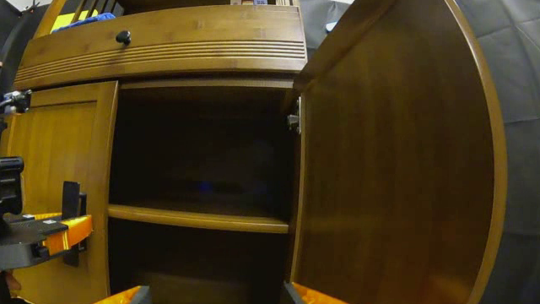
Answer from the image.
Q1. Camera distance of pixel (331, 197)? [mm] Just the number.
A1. 232

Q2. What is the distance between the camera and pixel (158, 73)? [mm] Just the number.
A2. 362

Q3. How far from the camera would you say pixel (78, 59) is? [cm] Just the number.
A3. 36.1

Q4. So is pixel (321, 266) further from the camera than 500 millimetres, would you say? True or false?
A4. false

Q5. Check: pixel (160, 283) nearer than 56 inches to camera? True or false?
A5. true

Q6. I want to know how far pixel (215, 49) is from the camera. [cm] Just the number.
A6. 37.1

